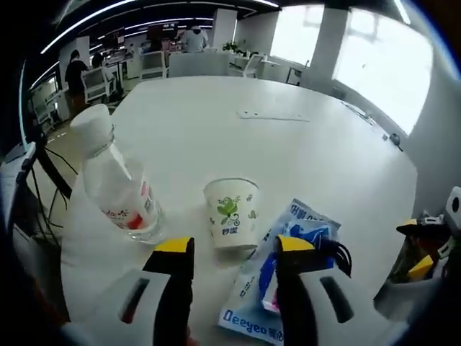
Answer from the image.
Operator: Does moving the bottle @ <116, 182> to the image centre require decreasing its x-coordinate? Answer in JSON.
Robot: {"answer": "no"}
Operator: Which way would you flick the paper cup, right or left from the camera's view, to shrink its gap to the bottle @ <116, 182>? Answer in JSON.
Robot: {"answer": "left"}
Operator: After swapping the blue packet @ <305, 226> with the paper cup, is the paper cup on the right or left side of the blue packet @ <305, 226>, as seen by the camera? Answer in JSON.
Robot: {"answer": "right"}
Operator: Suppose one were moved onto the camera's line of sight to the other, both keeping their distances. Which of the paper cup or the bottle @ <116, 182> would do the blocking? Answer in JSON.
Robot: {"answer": "the bottle"}
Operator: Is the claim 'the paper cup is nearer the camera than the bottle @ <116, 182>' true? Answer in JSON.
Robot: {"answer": "no"}
